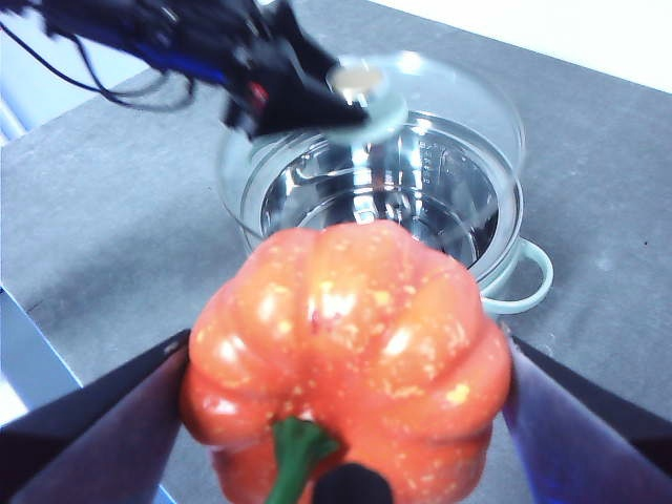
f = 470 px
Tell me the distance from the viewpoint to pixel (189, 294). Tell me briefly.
I'd estimate 0.520 m.
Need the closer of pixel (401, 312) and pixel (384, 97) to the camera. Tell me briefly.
Pixel (401, 312) sits closer.
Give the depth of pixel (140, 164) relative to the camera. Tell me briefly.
Maybe 0.666 m.
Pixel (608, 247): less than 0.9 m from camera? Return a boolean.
True
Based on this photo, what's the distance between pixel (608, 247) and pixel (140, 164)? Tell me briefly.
Best guess: 0.603 m.
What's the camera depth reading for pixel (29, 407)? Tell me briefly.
Estimated at 0.452 m.
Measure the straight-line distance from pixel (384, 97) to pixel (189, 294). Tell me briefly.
It comes to 0.303 m.
